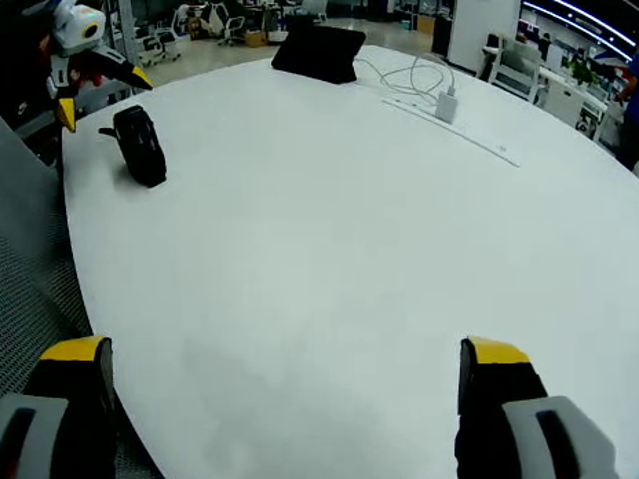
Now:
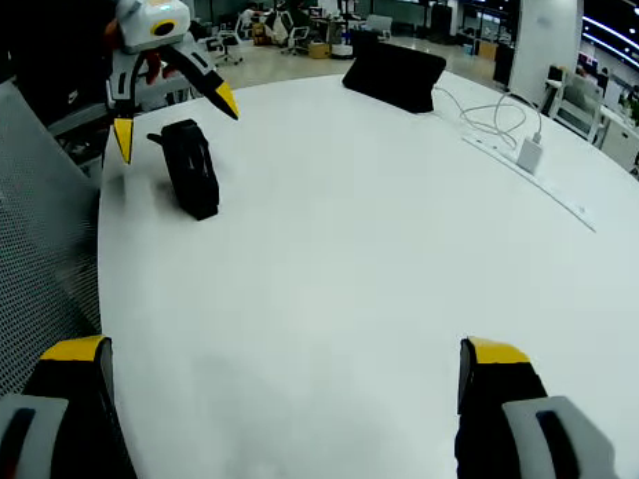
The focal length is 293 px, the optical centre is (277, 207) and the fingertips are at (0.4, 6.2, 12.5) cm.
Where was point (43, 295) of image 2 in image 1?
[27, 291]
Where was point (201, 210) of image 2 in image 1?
[151, 178]
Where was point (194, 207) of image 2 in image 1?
[146, 176]
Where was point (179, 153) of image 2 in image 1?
[130, 131]
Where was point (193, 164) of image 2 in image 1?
[142, 139]
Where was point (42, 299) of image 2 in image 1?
[26, 295]
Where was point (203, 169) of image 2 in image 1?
[150, 143]
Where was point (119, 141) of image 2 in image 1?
[66, 120]
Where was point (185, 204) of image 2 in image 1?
[137, 176]
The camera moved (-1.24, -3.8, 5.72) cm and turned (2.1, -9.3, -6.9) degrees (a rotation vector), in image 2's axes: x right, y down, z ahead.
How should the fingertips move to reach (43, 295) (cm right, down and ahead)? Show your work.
In image 1: (27, 291)
Lens distortion: too large to triangulate
Depth ~ 18.1 cm
Right of the camera ~ -19.8 cm
Down from the camera ~ 7.5 cm
From the fingertips = (right, down, depth) - fingertips = (-19.8, 7.5, 18.1) - (0.4, 6.2, 12.5) = (-20.2, 1.3, 5.6) cm
Between the fingers? no
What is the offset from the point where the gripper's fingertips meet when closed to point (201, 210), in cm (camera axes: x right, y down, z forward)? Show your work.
In image 1: (151, 178)
Lens distortion: too large to triangulate
Depth ~ 30.1 cm
Right of the camera = (x - centre x) * depth / focal length = (201 - 277) * 30.1 / 293 = -7.8 cm
Down from the camera = (y - centre y) * depth / focal length = (210 - 207) * 30.1 / 293 = 0.3 cm
From the fingertips = (right, down, depth) - fingertips = (-7.8, 0.3, 30.1) - (0.4, 6.2, 12.5) = (-8.2, -5.9, 17.6) cm
Between the fingers? no
